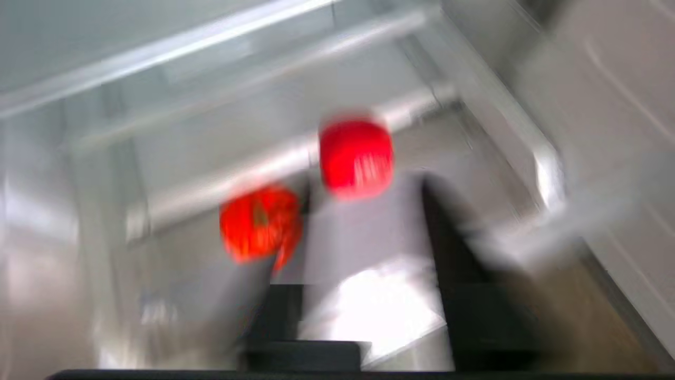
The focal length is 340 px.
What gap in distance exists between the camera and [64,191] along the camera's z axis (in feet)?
1.162

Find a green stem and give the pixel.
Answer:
(258, 221)

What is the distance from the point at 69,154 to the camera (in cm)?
38.1

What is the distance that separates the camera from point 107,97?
417mm

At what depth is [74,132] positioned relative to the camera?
395 mm

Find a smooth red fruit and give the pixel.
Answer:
[356, 158]
